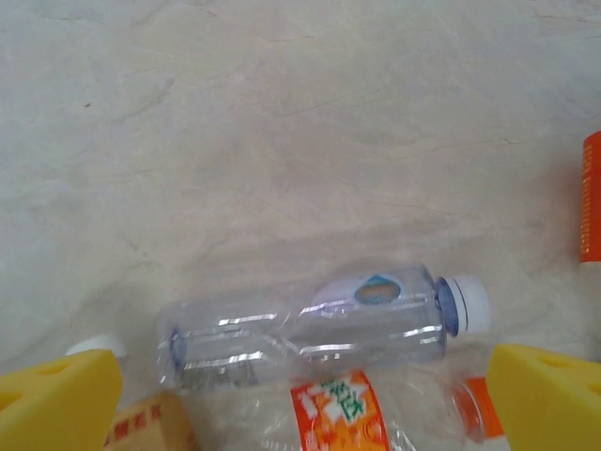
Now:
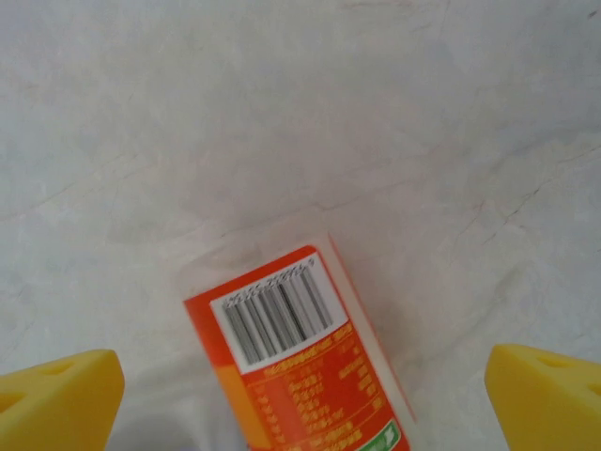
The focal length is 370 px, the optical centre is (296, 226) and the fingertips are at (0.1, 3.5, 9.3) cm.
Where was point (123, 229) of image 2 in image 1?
[365, 135]
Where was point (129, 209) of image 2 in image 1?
[370, 123]
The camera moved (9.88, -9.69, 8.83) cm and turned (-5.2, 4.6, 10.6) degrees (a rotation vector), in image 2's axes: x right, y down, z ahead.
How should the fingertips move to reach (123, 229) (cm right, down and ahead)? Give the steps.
Same point in image 1: (365, 135)
Lens distortion: small
Without the rotation = (365, 135) rotated by (5.2, -4.6, -10.6) degrees = (315, 91)
Shift in x = 315 - 123 = 192 px
Pixels from centre = 315 - 296 = 19 px
Depth = (focal length * move right - pixels from centre * move ahead) / shift = (370 * 9.88 - 19 * 8.83) / 192 = (3655.6 - 167.77) / 192 = 3487.83 / 192 = 18.2 cm
Right of the camera = (x - centre x) * depth / focal length = (123 - 296) * 18.2 / 370 = -8.5 cm
Down from the camera = (y - centre y) * depth / focal length = (229 - 226) * 18.2 / 370 = 0.1 cm
Offset = (right, down, depth) - fingertips = (-8.5, 0.1, 18.2) - (0.1, 3.5, 9.3) = (-8.6, -3.4, 8.9) cm
Between the fingers? no
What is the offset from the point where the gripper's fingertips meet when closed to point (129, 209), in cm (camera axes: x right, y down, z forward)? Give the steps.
Same point in image 1: (370, 123)
Lens distortion: small
Without the rotation = (370, 123) rotated by (5.2, -4.6, -10.6) degrees = (318, 78)
Shift in x = 318 - 129 = 189 px
Pixels from centre = 318 - 296 = 22 px
Depth = (focal length * move right - pixels from centre * move ahead) / shift = (370 * 9.88 - 22 * 8.83) / 189 = (3655.6 - 194.26) / 189 = 3461.34 / 189 = 18.3 cm
Right of the camera = (x - centre x) * depth / focal length = (129 - 296) * 18.3 / 370 = -8.3 cm
Down from the camera = (y - centre y) * depth / focal length = (209 - 226) * 18.3 / 370 = -0.8 cm
Offset = (right, down, depth) - fingertips = (-8.3, -0.8, 18.3) - (0.1, 3.5, 9.3) = (-8.4, -4.3, 9.0) cm
Between the fingers? no
